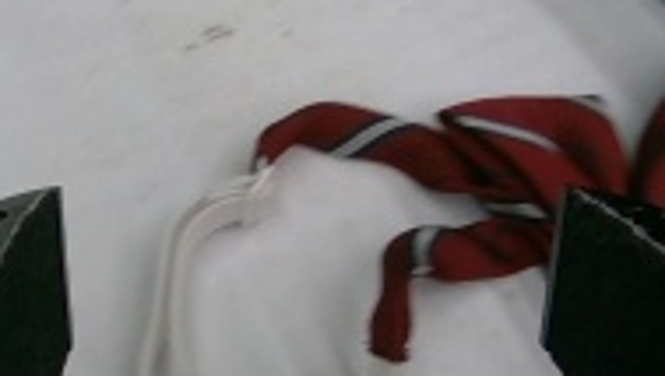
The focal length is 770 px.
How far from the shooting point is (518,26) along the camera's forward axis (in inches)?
9.58

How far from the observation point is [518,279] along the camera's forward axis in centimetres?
19.6

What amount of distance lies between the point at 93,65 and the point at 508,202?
0.119m

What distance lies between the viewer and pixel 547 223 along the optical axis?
18.9 centimetres

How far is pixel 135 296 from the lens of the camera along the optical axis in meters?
0.178

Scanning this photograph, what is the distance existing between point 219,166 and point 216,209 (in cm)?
1.9

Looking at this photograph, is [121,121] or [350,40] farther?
[350,40]

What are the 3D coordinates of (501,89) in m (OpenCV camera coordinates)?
(0.047, -0.028, 0.228)

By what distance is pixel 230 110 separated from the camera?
21.2 cm

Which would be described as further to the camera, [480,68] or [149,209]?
[480,68]

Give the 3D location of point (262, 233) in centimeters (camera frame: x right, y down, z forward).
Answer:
(-1.8, 1.2, 19.2)

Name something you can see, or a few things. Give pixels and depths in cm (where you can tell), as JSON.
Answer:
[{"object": "white elastic strap", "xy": [163, 349], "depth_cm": 17.1}, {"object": "red bow tie", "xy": [606, 166]}]

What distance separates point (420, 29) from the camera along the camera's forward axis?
0.237 m

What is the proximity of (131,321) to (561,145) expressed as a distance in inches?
4.70

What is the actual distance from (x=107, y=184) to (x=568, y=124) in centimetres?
12.3

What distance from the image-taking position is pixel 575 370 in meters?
0.105

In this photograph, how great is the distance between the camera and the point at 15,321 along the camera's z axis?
0.081 meters

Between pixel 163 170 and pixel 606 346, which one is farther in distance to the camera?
pixel 163 170
